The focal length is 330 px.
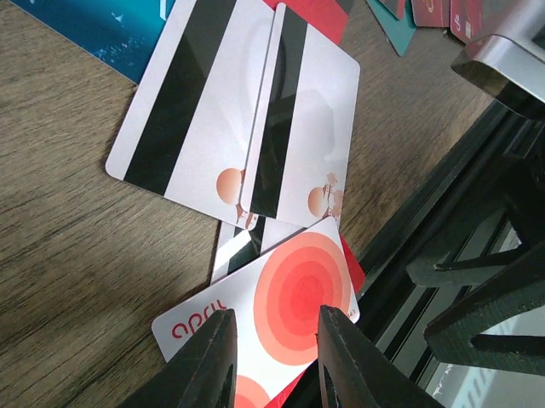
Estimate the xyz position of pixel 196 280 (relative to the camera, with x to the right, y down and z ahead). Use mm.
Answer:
(-27, 25, 111)

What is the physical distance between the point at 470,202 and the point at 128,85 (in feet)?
0.524

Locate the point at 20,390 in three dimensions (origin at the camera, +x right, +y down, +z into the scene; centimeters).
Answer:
(-6.4, 4.6, 8.3)

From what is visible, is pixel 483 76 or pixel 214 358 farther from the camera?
pixel 483 76

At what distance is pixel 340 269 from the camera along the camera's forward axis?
151 mm

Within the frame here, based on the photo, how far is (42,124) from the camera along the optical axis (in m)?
0.086

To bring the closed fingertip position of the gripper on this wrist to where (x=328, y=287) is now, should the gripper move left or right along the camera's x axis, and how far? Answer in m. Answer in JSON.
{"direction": "right", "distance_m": 0.022}

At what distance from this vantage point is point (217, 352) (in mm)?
70

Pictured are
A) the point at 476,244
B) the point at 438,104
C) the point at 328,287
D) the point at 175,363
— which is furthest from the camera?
the point at 476,244

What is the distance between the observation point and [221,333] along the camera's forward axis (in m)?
0.076

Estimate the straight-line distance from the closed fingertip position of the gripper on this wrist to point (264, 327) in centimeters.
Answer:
3.3

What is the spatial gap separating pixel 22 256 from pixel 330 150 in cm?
11.7

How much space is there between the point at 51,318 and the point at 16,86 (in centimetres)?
6.0

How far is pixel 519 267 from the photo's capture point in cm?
11.1

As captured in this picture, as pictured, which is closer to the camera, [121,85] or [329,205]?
[121,85]

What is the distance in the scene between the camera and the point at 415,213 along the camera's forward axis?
195mm

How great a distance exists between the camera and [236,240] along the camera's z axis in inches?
4.73

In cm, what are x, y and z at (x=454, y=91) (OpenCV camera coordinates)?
(12.2, -7.9, 22.7)

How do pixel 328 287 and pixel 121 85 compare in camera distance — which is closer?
pixel 121 85

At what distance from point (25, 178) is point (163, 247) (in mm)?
41

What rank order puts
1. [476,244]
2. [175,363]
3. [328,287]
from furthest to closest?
[476,244] → [328,287] → [175,363]

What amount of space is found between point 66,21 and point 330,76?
0.102 meters

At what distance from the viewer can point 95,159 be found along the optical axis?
0.307ft

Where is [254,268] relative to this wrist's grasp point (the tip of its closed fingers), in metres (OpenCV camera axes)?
(-0.009, -0.012, 0.028)

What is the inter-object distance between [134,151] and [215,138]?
1.09 inches

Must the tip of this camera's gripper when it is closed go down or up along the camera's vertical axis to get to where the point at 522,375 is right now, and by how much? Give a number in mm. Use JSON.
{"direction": "down", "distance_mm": 113}

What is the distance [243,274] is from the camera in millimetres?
120
